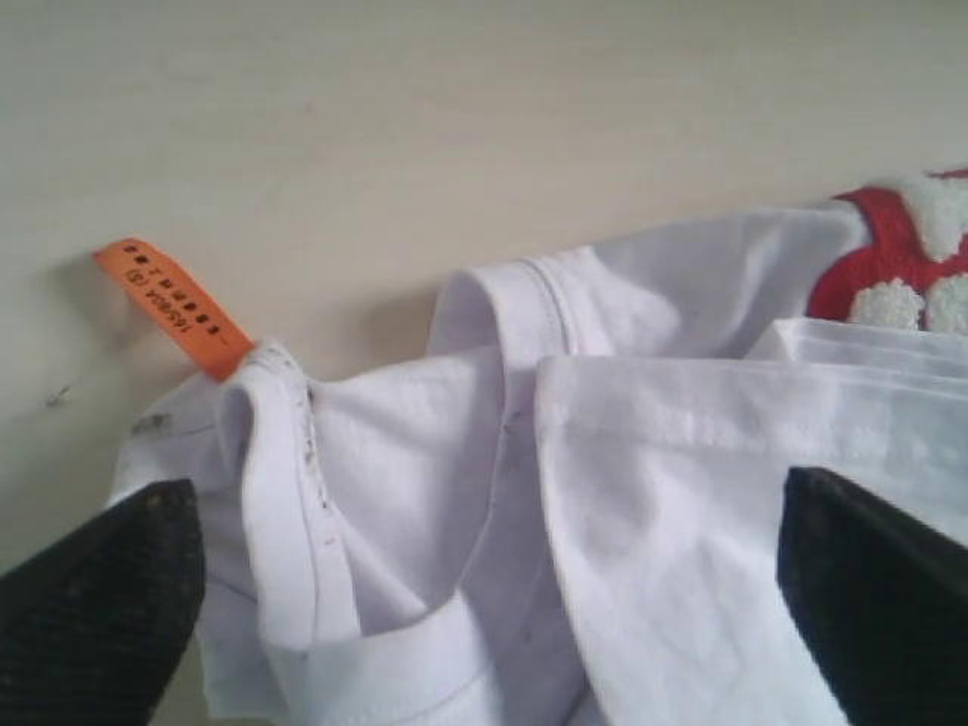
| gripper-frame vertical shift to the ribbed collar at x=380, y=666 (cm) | down by 4.8 |
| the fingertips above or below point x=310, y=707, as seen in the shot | above |
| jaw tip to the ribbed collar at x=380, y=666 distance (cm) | 5.7 |
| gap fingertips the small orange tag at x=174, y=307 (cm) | 11.7 |
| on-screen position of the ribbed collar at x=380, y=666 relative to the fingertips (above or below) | below |
